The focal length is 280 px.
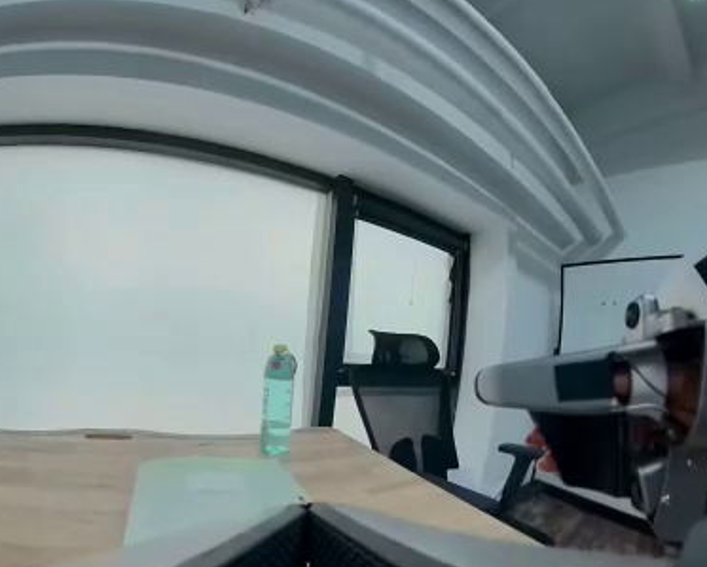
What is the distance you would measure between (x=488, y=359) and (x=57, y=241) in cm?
204.0

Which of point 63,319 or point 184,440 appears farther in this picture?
point 63,319

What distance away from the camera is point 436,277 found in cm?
168.1

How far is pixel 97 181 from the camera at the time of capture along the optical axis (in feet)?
2.690

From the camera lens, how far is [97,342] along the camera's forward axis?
73.9cm

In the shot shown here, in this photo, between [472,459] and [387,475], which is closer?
[387,475]

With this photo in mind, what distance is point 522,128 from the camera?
116.0cm

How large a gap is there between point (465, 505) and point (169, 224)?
1.233 meters

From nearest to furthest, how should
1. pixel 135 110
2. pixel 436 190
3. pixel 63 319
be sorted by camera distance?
pixel 63 319 → pixel 135 110 → pixel 436 190

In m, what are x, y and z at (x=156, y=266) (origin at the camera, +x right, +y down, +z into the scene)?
(-0.706, -0.095, 0.901)

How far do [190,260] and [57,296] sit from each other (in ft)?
1.678

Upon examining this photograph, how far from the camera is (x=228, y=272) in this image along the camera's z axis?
1.051 m

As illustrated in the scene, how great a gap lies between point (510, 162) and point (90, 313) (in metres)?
1.937

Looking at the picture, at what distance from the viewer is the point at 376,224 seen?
4.710ft

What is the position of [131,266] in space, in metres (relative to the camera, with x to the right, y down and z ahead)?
(-0.782, -0.102, 0.852)

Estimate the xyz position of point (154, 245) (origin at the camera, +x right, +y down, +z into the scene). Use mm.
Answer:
(-715, -175, 910)

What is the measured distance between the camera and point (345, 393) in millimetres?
1222

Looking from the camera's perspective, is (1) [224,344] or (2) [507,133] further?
(2) [507,133]

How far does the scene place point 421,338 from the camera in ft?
3.883

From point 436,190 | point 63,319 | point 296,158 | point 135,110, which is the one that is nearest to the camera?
point 63,319

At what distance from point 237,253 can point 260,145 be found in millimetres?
440

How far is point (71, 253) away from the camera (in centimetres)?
73.3

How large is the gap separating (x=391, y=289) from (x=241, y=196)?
2.693 feet
